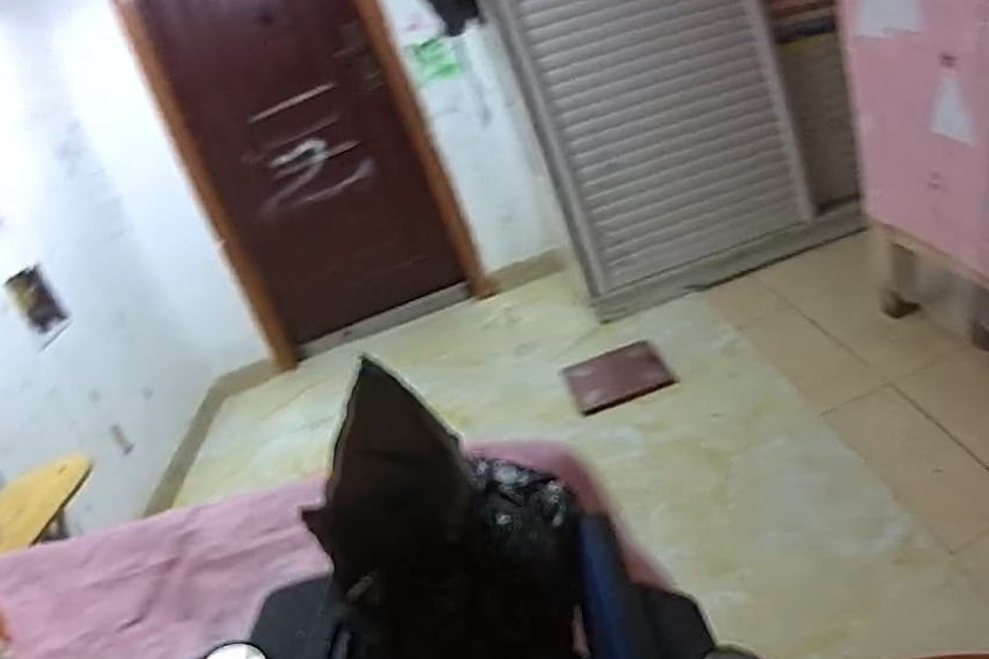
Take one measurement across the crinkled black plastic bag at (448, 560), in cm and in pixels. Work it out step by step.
Actual span: about 3.5 cm
Opposite edges: (335, 572), (575, 548)
Span in pixels = sqrt((575 - 335)^2 + (572 - 548)^2) = 241 px
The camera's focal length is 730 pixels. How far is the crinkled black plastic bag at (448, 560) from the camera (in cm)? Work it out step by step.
Distance = focal length * actual span / span in pixels = 730 * 3.5 / 241 = 10.6 cm
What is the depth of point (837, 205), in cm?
210.7
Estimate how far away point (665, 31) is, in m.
1.832
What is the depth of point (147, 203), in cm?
248.6
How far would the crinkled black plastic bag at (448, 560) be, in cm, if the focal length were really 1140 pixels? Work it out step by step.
Distance = focal length * actual span / span in pixels = 1140 * 3.5 / 241 = 16.6 cm
